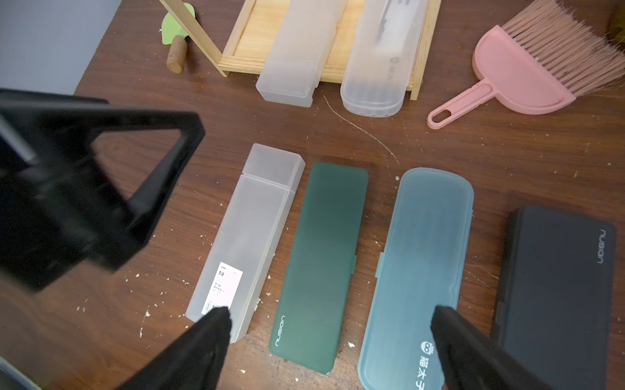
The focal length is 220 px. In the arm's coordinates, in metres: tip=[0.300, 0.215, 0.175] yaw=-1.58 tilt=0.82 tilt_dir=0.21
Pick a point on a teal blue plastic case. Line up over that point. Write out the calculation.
Teal blue plastic case: pixel (422, 257)
Where the gripper would land: (354, 293)
Offset right in the picture ≈ 0.071 m
Offset up in the picture ≈ 0.034 m
Picture right, in the arm's axes = (cos(yaw), sin(yaw)) = (cos(-1.58), sin(-1.58)) = (-0.009, -1.000)
Picture up, in the arm's axes = (-sin(yaw), cos(yaw)) = (1.000, -0.009)
Move = offset right × picture right + offset up × picture up = 0.071 × (-0.009, -1.000) + 0.034 × (1.000, -0.009) = (0.033, -0.071) m
Target = tip + move = (0.300, 0.215) + (0.033, -0.071) = (0.333, 0.144) m
Distance to move = √(0.033² + (-0.071)²) = 0.078 m
Lined up already (within 0.02 m)? 0.078 ≥ 0.02, so no
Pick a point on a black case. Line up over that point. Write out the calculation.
Black case: pixel (554, 291)
Where the gripper would land: (354, 293)
Offset right in the picture ≈ 0.173 m
Offset up in the picture ≈ 0.006 m
Picture right, in the arm's axes = (cos(yaw), sin(yaw)) = (cos(-1.58), sin(-1.58)) = (-0.009, -1.000)
Picture up, in the arm's axes = (-sin(yaw), cos(yaw)) = (1.000, -0.009)
Move = offset right × picture right + offset up × picture up = 0.173 × (-0.009, -1.000) + 0.006 × (1.000, -0.009) = (0.004, -0.173) m
Target = tip + move = (0.300, 0.215) + (0.004, -0.173) = (0.304, 0.042) m
Distance to move = √(0.004² + (-0.173)²) = 0.173 m
Lined up already (within 0.02 m)? 0.173 ≥ 0.02, so no
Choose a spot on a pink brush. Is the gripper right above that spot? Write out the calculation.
Pink brush: pixel (541, 60)
Where the gripper would land: (354, 293)
Offset right in the picture ≈ 0.232 m
Offset up in the picture ≈ 0.245 m
Picture right, in the arm's axes = (cos(yaw), sin(yaw)) = (cos(-1.58), sin(-1.58)) = (-0.009, -1.000)
Picture up, in the arm's axes = (-sin(yaw), cos(yaw)) = (1.000, -0.009)
Move = offset right × picture right + offset up × picture up = 0.232 × (-0.009, -1.000) + 0.245 × (1.000, -0.009) = (0.243, -0.234) m
Target = tip + move = (0.300, 0.215) + (0.243, -0.234) = (0.543, -0.019) m
Distance to move = √(0.243² + (-0.234)²) = 0.337 m
Lined up (within 0.02 m)? 0.337 ≥ 0.02, so no
